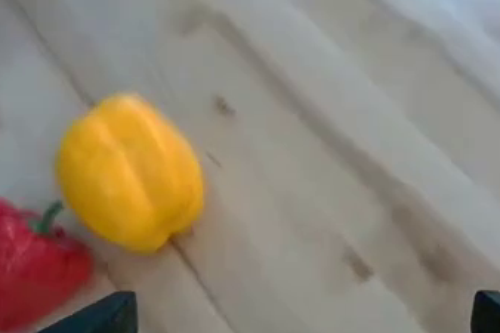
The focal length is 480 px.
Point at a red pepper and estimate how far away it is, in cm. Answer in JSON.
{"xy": [12, 267], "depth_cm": 24.7}
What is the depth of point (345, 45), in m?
0.344
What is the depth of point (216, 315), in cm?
29.0
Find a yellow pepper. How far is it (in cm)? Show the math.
Position in the image: (127, 162)
Opposite edges: (76, 121), (183, 228)
Apparent size = √((183 - 76)² + (228 - 121)²) = 151 px
True size ≈ 8.1 cm
Depth = focal length · true size / apparent size = 480 · 8.1 / 151 = 25.7 cm
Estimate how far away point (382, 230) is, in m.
0.299
